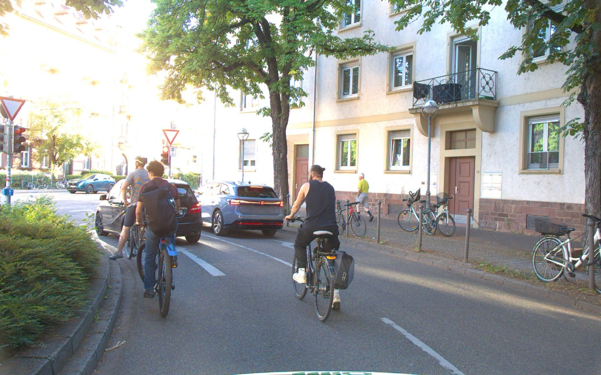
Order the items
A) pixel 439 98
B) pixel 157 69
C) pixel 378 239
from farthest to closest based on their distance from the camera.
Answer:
pixel 157 69
pixel 439 98
pixel 378 239

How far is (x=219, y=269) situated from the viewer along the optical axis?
8.89 m

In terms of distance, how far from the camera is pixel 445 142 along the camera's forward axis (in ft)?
59.3

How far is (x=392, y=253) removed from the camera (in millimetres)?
11838

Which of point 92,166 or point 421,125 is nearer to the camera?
point 421,125

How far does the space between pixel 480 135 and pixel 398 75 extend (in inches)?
208

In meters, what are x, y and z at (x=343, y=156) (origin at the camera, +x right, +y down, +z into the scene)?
(1.74, -1.22, 22.99)

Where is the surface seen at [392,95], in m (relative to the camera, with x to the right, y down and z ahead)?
(3.49, -3.40, 20.30)

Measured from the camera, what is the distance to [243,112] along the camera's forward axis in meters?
27.1

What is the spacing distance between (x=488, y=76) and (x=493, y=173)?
9.96 feet

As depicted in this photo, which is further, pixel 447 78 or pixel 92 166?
pixel 92 166

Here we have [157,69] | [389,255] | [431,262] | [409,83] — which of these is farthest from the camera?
[157,69]

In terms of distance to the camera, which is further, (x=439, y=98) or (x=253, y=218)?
(x=439, y=98)

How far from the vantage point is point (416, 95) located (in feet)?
59.8

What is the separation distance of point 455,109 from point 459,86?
2.45 feet

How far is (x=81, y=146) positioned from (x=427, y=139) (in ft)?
130

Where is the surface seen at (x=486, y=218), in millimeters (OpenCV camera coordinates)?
(5869, 1047, 16379)

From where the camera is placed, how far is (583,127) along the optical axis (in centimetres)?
993

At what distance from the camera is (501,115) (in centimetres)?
1604

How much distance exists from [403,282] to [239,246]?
4945 millimetres

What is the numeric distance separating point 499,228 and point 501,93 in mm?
4083

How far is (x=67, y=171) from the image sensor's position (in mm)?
55562

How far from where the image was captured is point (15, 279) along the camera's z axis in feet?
14.7
